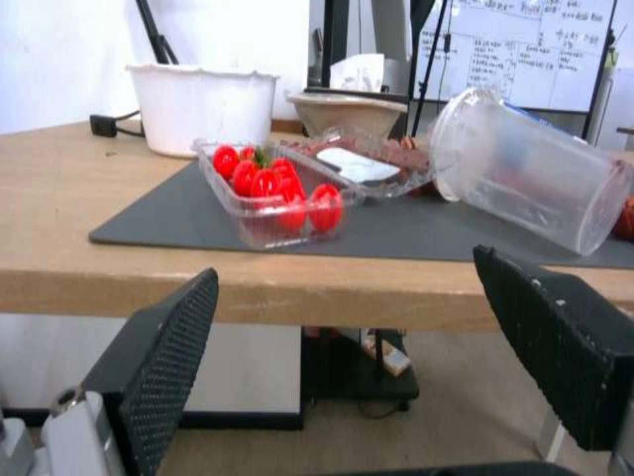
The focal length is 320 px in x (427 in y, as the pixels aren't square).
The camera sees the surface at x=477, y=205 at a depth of 0.300 metres.
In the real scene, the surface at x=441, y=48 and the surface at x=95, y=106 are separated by 2.344 metres, point to point.
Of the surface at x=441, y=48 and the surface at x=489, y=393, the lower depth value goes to the surface at x=489, y=393.
